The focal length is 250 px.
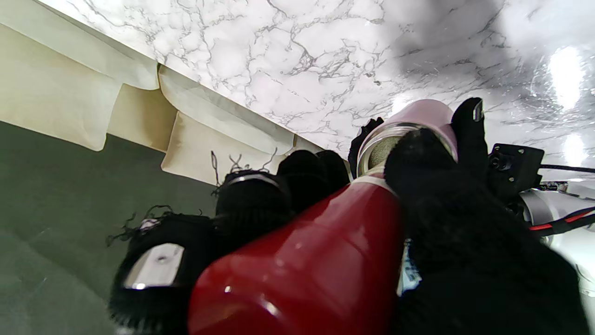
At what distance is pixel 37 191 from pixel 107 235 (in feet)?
0.457

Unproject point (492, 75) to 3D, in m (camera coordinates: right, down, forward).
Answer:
(0.273, -0.129, 0.340)

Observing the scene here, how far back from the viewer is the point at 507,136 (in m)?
0.501

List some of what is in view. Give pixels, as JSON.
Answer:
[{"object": "thermos", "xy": [420, 117]}]

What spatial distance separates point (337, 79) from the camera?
41.2cm

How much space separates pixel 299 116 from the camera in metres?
0.566

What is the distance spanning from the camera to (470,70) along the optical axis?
339mm

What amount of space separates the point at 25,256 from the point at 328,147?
2.190 feet

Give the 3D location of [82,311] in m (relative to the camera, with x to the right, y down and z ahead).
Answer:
(-0.394, 0.265, 0.471)

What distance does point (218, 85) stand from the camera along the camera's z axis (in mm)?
493

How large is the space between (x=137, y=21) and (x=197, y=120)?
306 millimetres

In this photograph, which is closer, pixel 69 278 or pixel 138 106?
pixel 69 278

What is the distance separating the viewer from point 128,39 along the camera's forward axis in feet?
1.293

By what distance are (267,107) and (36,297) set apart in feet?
1.736

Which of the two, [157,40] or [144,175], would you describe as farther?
[144,175]

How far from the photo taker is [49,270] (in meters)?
0.428

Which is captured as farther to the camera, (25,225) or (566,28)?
(25,225)

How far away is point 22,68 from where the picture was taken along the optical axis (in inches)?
15.89
